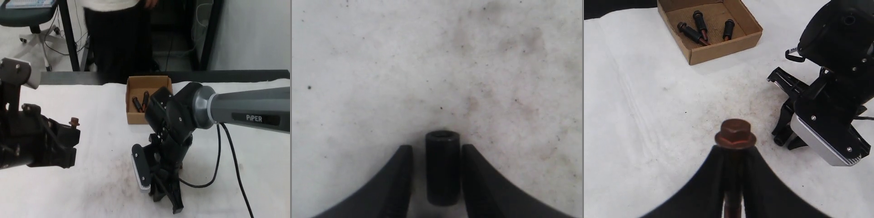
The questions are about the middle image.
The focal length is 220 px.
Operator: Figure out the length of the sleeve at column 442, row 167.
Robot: about 37 mm
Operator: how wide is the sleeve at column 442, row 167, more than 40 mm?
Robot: no
